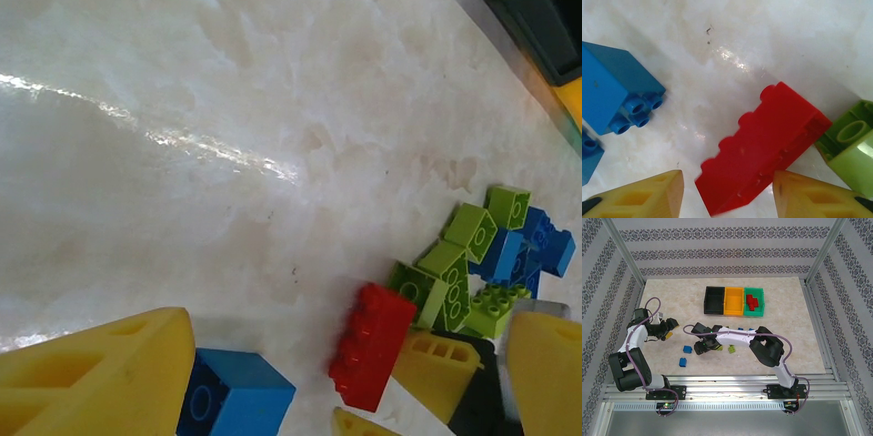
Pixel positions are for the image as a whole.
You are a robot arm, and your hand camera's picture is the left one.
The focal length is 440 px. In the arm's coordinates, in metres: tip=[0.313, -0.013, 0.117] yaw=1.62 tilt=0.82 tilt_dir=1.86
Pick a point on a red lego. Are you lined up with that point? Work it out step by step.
Red lego: pixel (371, 345)
Where the gripper would land if lowered straight down: (151, 210)
Error right in the image ≈ 0.104 m
Error up in the image ≈ -0.104 m
Image right, in the arm's axes = (cos(yaw), sin(yaw)) = (cos(1.62), sin(1.62)) = (-0.049, 0.999)
Image up, in the arm's axes = (-sin(yaw), cos(yaw)) = (-0.999, -0.049)
Move = error right · image right + error up · image up = 0.104 · (-0.049, 0.999) + (-0.104) · (-0.999, -0.049) = (0.099, 0.109) m
Goal = tip + move = (0.313, -0.013) + (0.099, 0.109) = (0.412, 0.096) m
Length of the move = √(0.099² + 0.109²) = 0.147 m
Lined up (within 0.02 m)? 0.147 ≥ 0.02, so no
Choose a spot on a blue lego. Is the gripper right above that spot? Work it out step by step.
Blue lego: pixel (238, 397)
Where the gripper would land if lowered straight down: (151, 210)
Error right in the image ≈ 0.013 m
Error up in the image ≈ -0.076 m
Image right, in the arm's axes = (cos(yaw), sin(yaw)) = (cos(1.62), sin(1.62)) = (-0.049, 0.999)
Image up, in the arm's axes = (-sin(yaw), cos(yaw)) = (-0.999, -0.049)
Move = error right · image right + error up · image up = 0.013 · (-0.049, 0.999) + (-0.076) · (-0.999, -0.049) = (0.075, 0.017) m
Goal = tip + move = (0.313, -0.013) + (0.075, 0.017) = (0.388, 0.004) m
Length of the move = √(0.075² + 0.017²) = 0.077 m
Lined up (within 0.02 m)? 0.077 ≥ 0.02, so no
